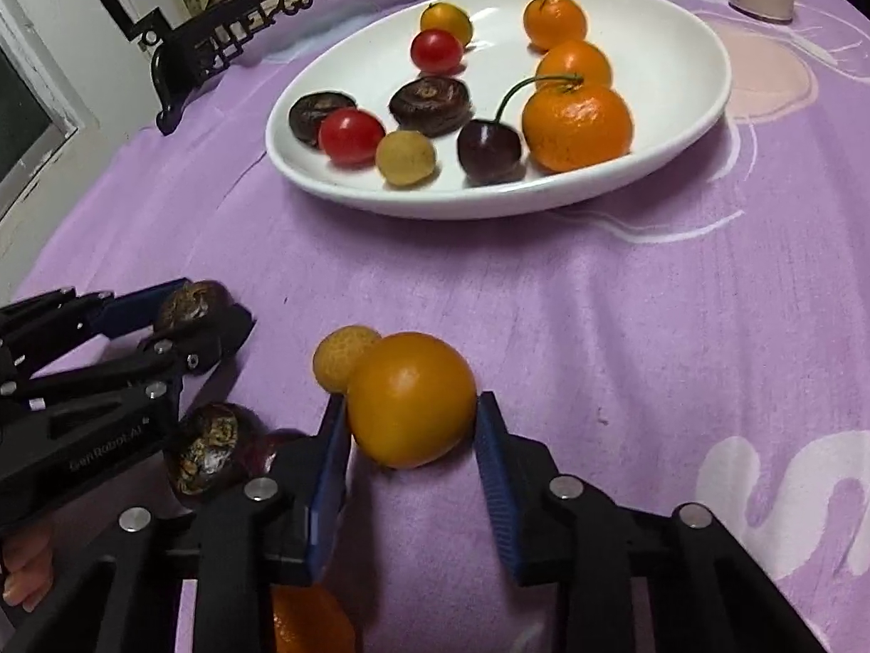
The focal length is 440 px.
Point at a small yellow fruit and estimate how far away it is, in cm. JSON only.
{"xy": [339, 357], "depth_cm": 13.5}
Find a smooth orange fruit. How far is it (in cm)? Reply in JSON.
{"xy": [411, 396], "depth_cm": 10.8}
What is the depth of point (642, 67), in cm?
20.1
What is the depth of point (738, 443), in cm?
9.5
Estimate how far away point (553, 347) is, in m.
0.134
